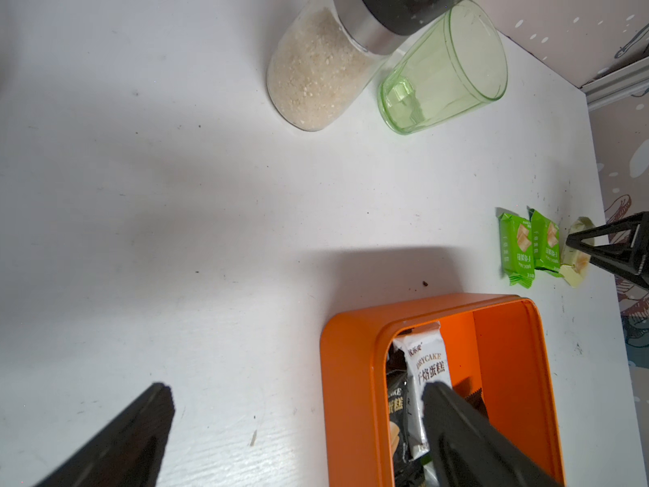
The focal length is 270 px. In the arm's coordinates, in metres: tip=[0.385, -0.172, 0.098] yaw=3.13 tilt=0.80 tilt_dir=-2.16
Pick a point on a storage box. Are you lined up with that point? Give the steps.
Storage box: at (353, 378)
Going straight down, the gripper lands at: (233, 348)
Error right in the picture ≈ 0.063 m
Error up in the picture ≈ -0.015 m
Picture right, in the arm's axes = (cos(yaw), sin(yaw)) = (cos(3.13), sin(3.13)) = (-1.000, 0.012)
Picture up, in the arm's axes = (-sin(yaw), cos(yaw)) = (-0.012, -1.000)
Move = error right × picture right + error up × picture up = 0.063 × (-1.000, 0.012) + (-0.015) × (-0.012, -1.000) = (-0.063, 0.016) m
New position = tip + move = (0.385, -0.172) + (-0.063, 0.016) = (0.322, -0.156) m
Distance to move = √((-0.063)² + 0.016²) = 0.065 m
Lined up (within 0.02 m)? 0.065 ≥ 0.02, so no
